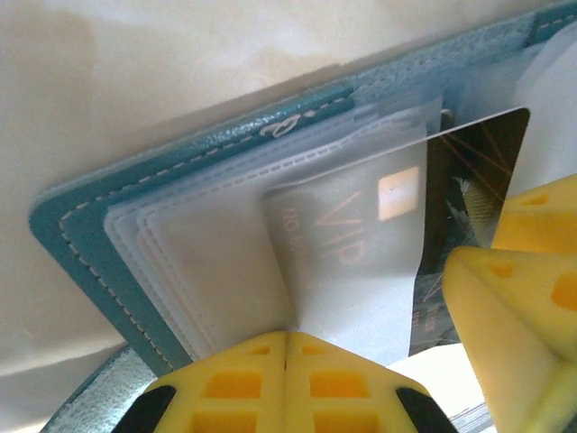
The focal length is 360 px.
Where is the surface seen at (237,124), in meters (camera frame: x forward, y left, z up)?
(0.061, 0.008, 0.016)

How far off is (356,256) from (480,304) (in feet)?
0.09

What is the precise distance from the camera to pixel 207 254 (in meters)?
0.07

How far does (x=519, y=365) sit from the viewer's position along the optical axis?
0.199 ft

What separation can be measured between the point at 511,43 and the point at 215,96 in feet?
0.21

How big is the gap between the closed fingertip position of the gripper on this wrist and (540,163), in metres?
0.09

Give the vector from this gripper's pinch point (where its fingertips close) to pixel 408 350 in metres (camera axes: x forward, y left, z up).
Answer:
(0.023, -0.041, -0.009)

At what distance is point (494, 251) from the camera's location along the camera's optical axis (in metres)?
0.08

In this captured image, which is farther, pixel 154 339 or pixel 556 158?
pixel 556 158

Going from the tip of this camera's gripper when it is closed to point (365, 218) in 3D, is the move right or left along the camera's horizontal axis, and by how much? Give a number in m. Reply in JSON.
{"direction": "right", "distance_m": 0.017}

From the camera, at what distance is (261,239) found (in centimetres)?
7.2

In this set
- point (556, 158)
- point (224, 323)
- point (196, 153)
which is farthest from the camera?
point (556, 158)

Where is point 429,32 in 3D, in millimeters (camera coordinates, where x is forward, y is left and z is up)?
(67, -28, 36)

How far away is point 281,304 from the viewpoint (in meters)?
0.08

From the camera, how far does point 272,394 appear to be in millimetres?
62

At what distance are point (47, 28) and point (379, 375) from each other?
77 millimetres

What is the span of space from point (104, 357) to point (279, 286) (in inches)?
1.69

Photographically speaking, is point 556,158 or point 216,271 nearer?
point 216,271

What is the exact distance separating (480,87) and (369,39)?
3.2 cm

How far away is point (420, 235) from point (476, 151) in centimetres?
2.3

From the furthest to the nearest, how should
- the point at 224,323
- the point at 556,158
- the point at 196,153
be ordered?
the point at 556,158
the point at 224,323
the point at 196,153

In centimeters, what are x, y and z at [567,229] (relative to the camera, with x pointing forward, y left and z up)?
(7.7, -6.3, -0.2)

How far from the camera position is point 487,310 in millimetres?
69

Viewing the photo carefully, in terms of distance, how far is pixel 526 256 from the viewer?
71mm

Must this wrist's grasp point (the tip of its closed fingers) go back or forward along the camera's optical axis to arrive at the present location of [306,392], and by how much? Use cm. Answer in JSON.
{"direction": "back", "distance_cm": 3.1}

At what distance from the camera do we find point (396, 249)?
8.5 centimetres
